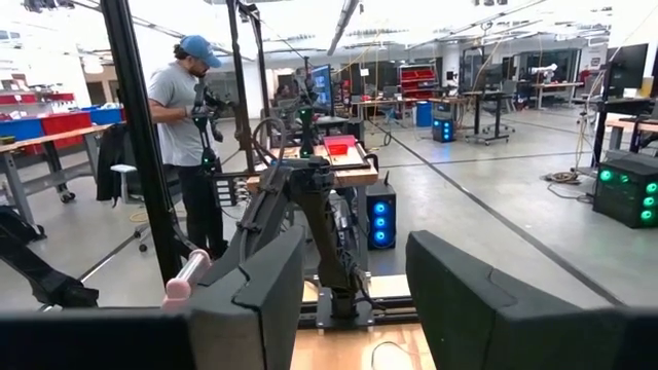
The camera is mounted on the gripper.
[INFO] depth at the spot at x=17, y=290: 247 centimetres
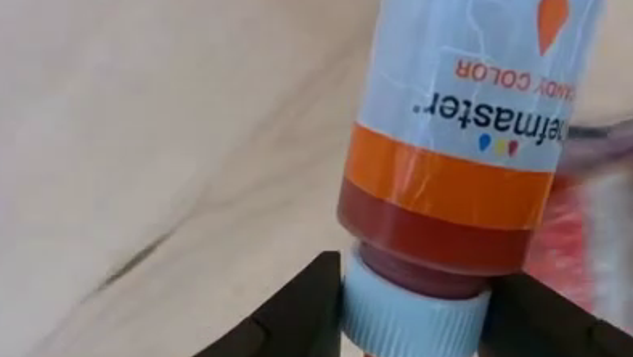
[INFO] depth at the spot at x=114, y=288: 16 centimetres
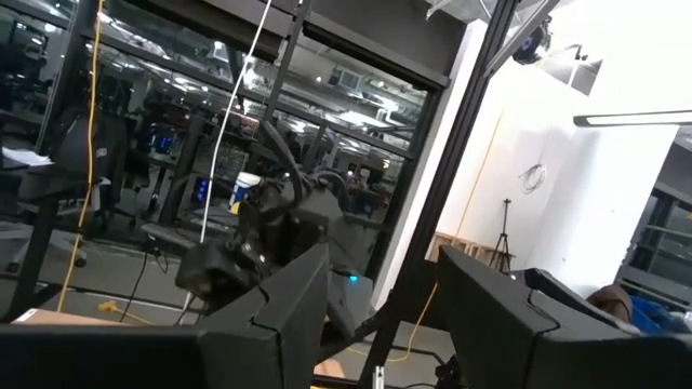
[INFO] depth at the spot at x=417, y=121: 394 centimetres
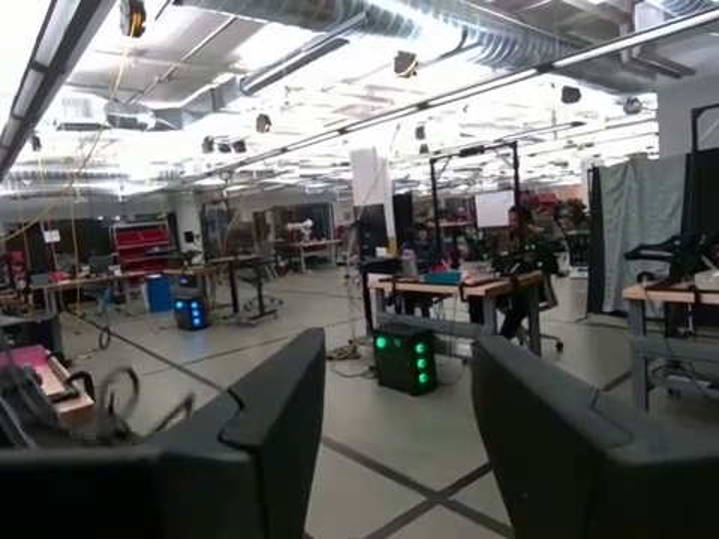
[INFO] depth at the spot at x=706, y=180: 328 centimetres
